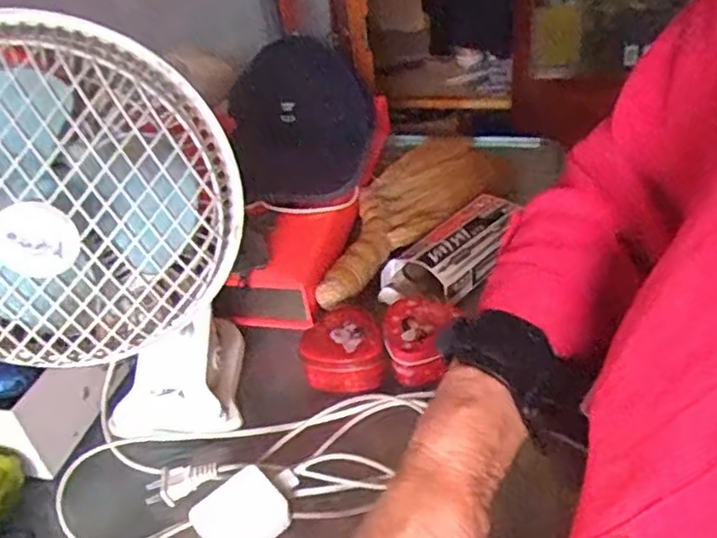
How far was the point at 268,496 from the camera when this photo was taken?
0.451 meters

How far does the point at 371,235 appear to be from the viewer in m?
0.683

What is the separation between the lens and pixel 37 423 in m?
0.520

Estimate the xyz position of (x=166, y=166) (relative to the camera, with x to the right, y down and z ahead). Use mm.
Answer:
(-104, -55, 353)

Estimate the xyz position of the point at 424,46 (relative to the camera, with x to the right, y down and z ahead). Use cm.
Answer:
(15.6, -52.6, 154.5)

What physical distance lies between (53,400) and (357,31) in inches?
26.42

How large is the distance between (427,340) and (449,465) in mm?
258

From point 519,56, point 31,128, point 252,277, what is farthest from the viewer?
point 519,56

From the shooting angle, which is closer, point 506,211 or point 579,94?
point 506,211

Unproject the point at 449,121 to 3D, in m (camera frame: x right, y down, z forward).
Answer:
(0.209, -0.340, 1.506)

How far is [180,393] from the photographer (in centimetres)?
52.1

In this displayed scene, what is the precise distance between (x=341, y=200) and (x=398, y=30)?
1.232 m

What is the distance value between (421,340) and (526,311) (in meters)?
0.217

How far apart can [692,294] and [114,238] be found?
28.4 cm

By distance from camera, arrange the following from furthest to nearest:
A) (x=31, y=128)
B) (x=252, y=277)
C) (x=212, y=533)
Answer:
(x=252, y=277) → (x=212, y=533) → (x=31, y=128)

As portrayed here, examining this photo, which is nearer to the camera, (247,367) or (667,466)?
(667,466)

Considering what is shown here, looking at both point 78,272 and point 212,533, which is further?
point 212,533

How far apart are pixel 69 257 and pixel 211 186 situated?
3.38 inches

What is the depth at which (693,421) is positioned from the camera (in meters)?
0.180

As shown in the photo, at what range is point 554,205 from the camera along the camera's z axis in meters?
0.355

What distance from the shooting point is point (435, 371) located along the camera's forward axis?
541 mm

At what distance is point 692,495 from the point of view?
0.574 ft

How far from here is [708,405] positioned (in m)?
0.176
